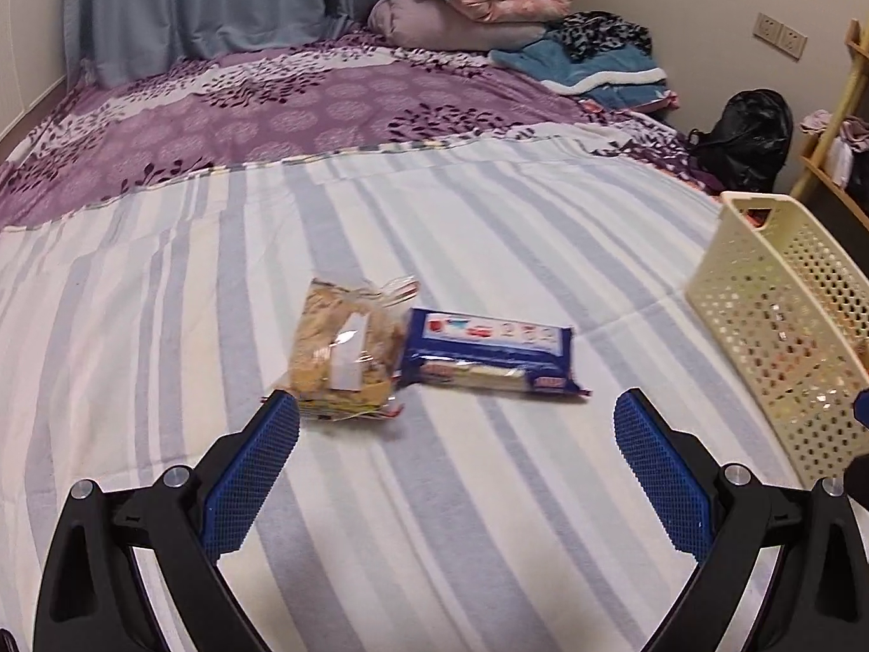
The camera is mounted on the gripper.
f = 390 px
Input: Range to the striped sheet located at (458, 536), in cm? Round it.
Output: 17 centimetres
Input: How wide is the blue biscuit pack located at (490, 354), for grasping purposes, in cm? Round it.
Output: 5 centimetres
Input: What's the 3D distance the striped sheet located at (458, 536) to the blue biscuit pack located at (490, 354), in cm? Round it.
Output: 11 centimetres
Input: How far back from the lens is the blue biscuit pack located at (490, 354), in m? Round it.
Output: 0.23 metres
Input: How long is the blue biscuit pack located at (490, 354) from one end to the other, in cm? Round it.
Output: 11 centimetres
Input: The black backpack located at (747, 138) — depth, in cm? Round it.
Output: 72 centimetres
